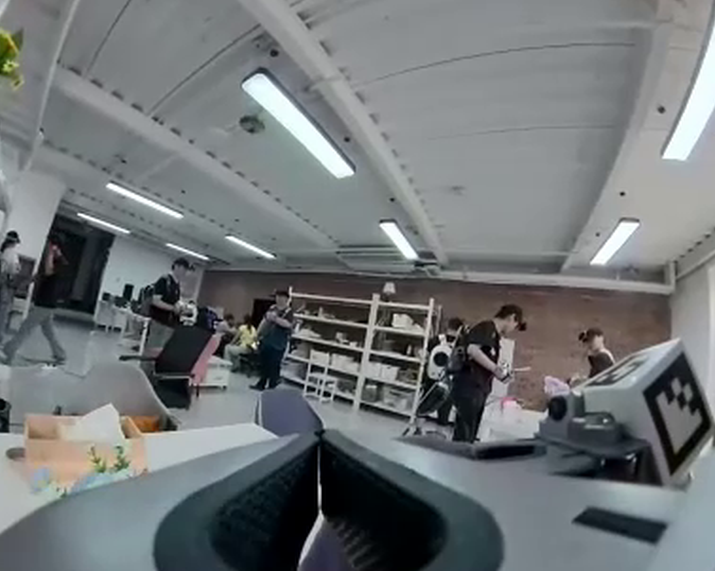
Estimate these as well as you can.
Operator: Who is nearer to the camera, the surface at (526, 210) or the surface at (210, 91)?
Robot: It looks like the surface at (210, 91) is nearer.
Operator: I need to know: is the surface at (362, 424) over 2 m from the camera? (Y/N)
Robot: Y
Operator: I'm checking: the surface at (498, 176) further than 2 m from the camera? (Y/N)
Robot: Y
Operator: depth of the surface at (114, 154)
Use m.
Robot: 2.80 m or so.
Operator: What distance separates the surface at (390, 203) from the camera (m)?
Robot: It's about 3.55 m away.
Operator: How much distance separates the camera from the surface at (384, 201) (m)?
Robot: Estimated at 3.54 m.
